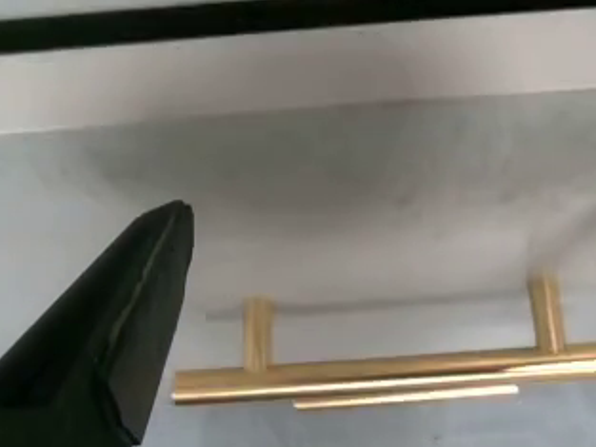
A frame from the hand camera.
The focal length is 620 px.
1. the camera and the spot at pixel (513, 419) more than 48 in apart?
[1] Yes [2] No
2
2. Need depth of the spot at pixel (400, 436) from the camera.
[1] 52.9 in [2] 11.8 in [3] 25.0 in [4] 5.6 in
3
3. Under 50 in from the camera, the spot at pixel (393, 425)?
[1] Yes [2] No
1
